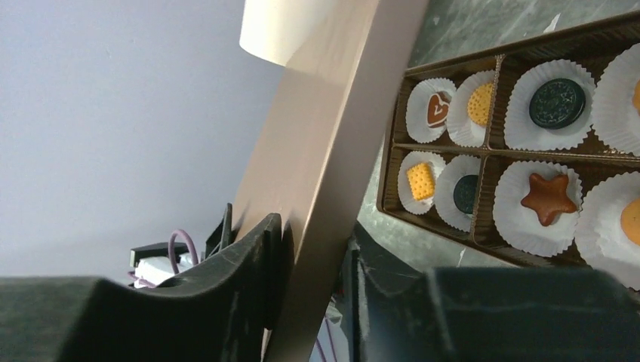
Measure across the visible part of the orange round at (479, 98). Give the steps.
Real size ≈ 4.5 cm
Endpoints: (476, 123), (482, 85)
Size in pixels = √((482 − 476)² + (123 − 85)²) = 38 px
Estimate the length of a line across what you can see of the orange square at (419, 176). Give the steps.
Real size ≈ 5.0 cm
Endpoints: (416, 164), (426, 198)
Size in pixels = √((426 − 416)² + (198 − 164)²) = 35 px
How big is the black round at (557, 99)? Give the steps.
Real size ≈ 4.6 cm
Endpoints: (557, 78), (557, 129)
Size in pixels = 129 − 78 = 51 px
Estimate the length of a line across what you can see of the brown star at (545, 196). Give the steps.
Real size ≈ 4.5 cm
Endpoints: (539, 174), (553, 220)
Size in pixels = √((553 − 539)² + (220 − 174)²) = 48 px
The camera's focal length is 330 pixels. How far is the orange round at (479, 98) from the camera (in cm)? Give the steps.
Depth = focal length × real size / size in pixels = 330 × 4.5 / 38 = 39.1 cm
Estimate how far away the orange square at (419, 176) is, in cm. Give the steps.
Depth = focal length × real size / size in pixels = 330 × 5.0 / 35 = 47.1 cm
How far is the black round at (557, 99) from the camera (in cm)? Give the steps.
Depth = focal length × real size / size in pixels = 330 × 4.6 / 51 = 29.8 cm
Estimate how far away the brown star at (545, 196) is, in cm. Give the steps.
Depth = focal length × real size / size in pixels = 330 × 4.5 / 48 = 30.9 cm
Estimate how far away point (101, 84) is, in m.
0.632
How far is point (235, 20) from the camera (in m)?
0.677
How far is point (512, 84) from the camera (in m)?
0.322
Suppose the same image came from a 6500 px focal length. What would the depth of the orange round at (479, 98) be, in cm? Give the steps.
Depth = focal length × real size / size in pixels = 6500 × 4.5 / 38 = 769.7 cm
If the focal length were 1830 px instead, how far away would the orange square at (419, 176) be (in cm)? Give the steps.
Depth = focal length × real size / size in pixels = 1830 × 5.0 / 35 = 261.4 cm
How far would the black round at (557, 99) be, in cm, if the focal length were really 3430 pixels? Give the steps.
Depth = focal length × real size / size in pixels = 3430 × 4.6 / 51 = 309.4 cm
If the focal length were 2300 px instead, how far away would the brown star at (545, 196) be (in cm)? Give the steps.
Depth = focal length × real size / size in pixels = 2300 × 4.5 / 48 = 215.6 cm
